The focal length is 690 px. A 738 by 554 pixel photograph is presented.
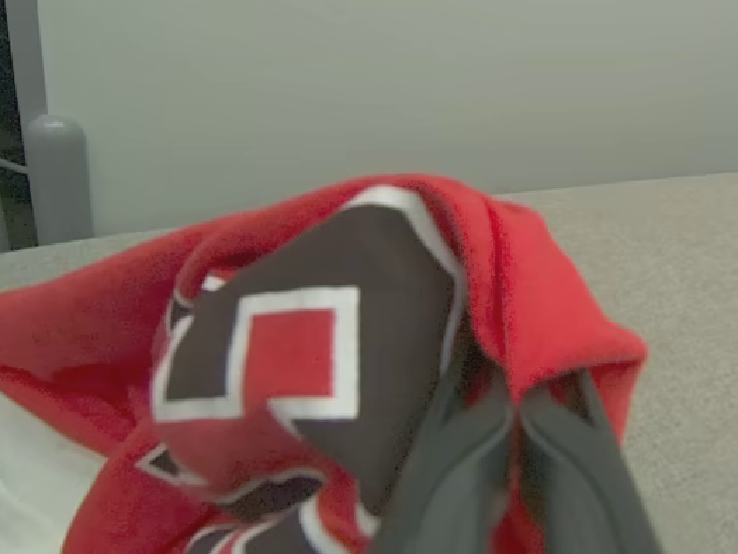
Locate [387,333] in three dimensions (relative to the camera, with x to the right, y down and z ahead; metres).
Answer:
(0.002, 0.007, 0.091)

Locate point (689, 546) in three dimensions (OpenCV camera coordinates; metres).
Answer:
(0.116, 0.100, 0.233)

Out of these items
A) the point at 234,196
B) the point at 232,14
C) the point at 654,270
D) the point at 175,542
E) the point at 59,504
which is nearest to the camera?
the point at 175,542

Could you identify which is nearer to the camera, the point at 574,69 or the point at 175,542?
the point at 175,542

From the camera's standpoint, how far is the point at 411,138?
2.326 ft

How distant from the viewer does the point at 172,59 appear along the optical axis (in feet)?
1.831

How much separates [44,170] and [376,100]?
10.79 inches

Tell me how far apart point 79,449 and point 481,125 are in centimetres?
59.7

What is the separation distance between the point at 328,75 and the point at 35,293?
0.468m

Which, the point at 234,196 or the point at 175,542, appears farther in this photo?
the point at 234,196

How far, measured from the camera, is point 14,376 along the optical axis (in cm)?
19.9

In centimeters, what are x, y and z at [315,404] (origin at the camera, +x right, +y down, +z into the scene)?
(-0.6, 1.6, 8.7)

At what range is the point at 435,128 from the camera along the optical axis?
2.335ft

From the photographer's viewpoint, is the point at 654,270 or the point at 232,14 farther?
the point at 232,14

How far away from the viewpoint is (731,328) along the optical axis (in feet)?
1.078

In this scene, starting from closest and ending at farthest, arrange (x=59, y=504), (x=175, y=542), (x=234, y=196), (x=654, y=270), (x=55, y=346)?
(x=175, y=542) → (x=55, y=346) → (x=59, y=504) → (x=654, y=270) → (x=234, y=196)

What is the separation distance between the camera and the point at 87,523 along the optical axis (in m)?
0.165

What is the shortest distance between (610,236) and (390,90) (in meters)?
0.331

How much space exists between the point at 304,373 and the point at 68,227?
58.1 cm

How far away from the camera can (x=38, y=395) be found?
198 mm

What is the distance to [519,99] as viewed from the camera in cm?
72.3

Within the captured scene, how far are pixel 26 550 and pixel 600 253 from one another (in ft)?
0.932

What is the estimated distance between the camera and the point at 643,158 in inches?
35.53
